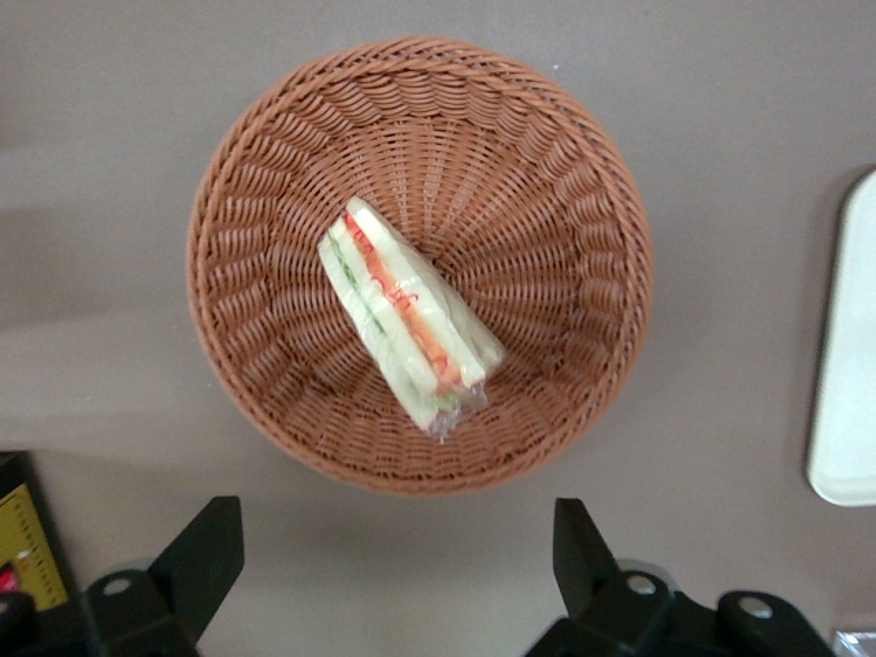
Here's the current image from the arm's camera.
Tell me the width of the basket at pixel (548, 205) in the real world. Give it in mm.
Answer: I'd put it at 285mm.
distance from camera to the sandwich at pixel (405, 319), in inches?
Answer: It's about 11.5in away.
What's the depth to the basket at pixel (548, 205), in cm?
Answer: About 35.1cm.
